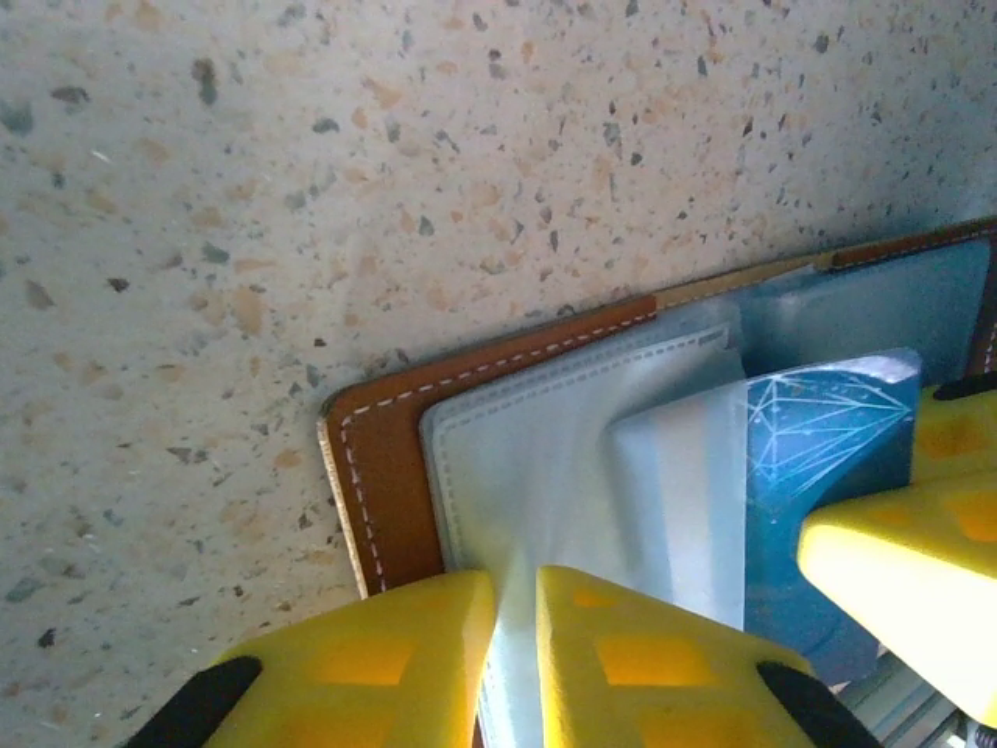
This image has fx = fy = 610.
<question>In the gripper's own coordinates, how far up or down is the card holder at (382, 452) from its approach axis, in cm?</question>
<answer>2.7 up</answer>
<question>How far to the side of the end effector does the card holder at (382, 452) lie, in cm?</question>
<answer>1.7 left</answer>
